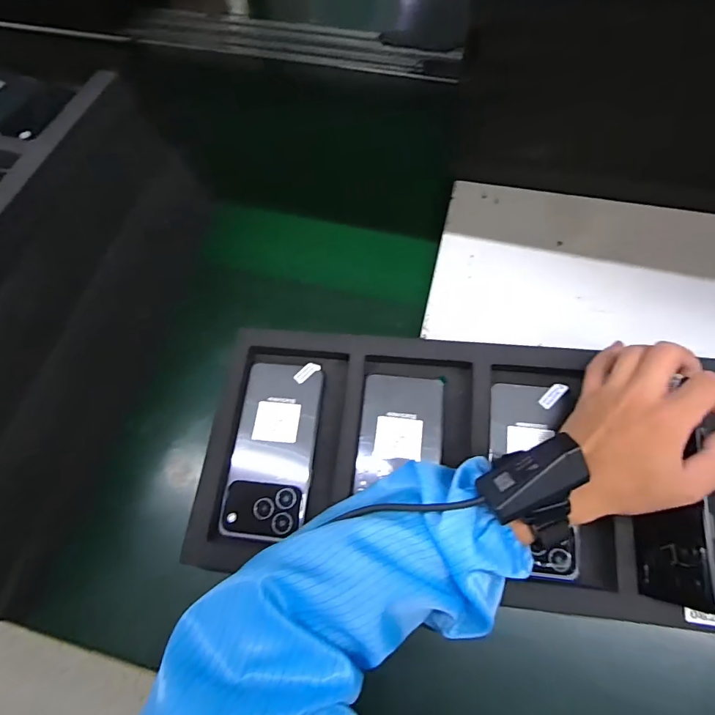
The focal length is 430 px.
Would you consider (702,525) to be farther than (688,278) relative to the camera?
No

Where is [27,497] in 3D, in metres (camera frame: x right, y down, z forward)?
(-0.290, 0.123, 0.376)

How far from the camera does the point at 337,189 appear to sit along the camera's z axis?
80.6cm

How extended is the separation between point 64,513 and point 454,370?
0.40 meters

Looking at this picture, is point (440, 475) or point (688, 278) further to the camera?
point (688, 278)

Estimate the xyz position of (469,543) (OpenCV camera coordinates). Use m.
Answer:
(0.074, 0.123, 0.282)

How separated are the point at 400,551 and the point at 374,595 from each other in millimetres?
31

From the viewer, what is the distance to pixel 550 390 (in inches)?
15.86

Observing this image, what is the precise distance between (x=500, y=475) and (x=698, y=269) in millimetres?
375

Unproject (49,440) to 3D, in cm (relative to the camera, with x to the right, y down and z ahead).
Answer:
(-28.0, 7.6, 39.0)

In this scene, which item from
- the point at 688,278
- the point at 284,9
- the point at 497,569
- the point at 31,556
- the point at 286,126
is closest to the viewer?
the point at 497,569

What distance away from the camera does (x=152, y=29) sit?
2.469ft

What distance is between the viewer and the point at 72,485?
0.41 m

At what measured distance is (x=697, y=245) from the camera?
1.586 feet

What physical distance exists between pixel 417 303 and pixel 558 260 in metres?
0.17

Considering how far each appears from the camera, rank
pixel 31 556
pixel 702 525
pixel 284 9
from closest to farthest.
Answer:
pixel 702 525
pixel 31 556
pixel 284 9

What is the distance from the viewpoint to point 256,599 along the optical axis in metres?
0.25

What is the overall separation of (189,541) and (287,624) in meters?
0.16

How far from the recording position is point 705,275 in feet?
1.53

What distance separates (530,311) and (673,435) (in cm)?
18.9

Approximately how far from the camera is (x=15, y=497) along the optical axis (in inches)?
14.45

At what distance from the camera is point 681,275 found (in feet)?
1.54

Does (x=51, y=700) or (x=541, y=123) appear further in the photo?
(x=51, y=700)
